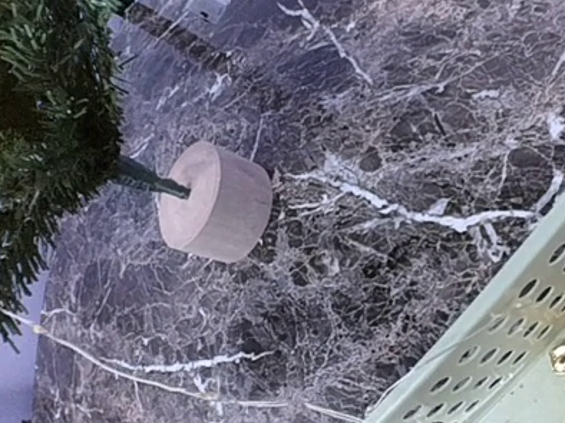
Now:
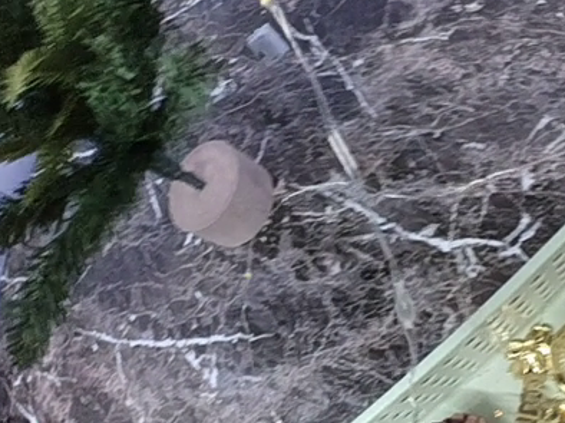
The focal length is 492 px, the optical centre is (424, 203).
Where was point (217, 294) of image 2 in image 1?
[218, 309]
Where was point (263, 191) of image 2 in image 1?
[253, 187]
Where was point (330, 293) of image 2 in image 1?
[330, 298]
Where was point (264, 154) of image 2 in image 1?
[259, 145]
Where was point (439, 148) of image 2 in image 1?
[445, 104]
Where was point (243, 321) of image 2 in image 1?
[244, 338]
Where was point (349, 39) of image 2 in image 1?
[340, 4]
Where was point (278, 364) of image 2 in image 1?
[281, 387]
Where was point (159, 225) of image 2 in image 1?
hidden
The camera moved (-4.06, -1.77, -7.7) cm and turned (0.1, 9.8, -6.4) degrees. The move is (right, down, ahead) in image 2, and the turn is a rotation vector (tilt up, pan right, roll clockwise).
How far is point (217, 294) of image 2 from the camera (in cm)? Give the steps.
In image 1: (218, 309)
Lens distortion: too large to triangulate
Depth ≈ 38.0 cm
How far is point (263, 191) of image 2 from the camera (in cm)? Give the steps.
In image 1: (253, 187)
Lens distortion: too large to triangulate
Depth ≈ 38.0 cm
